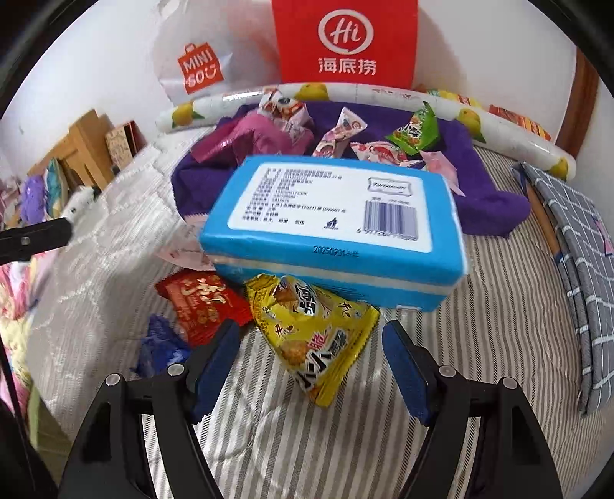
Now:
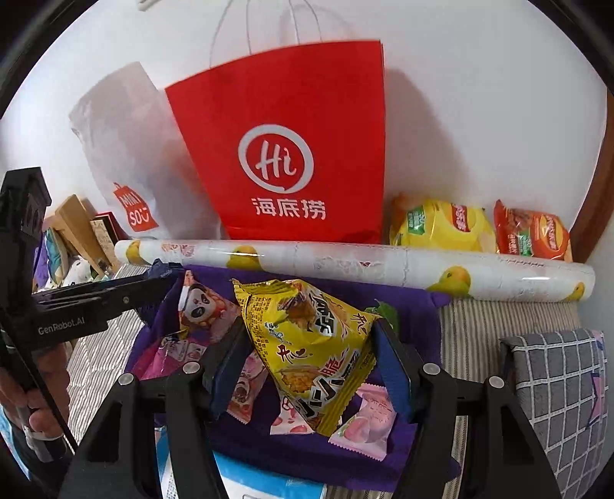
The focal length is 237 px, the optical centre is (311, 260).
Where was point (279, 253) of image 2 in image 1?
[344, 86]
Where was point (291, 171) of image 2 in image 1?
[356, 38]
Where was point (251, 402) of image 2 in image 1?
hidden
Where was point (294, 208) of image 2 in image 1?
[352, 66]
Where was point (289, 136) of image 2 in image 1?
[358, 17]
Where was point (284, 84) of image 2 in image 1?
out of view
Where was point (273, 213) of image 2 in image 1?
[333, 70]
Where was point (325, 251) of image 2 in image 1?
[378, 87]
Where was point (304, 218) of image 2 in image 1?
[358, 73]
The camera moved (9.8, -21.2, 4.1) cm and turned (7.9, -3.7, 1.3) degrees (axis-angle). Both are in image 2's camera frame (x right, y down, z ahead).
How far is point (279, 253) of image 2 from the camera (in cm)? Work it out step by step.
In image 1: (344, 86)
Lens distortion: too large to triangulate
Depth by eye ≈ 26.8 cm
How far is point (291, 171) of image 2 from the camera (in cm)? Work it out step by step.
In image 1: (356, 38)
Lens distortion: too large to triangulate
Depth by eye ≈ 23.4 cm
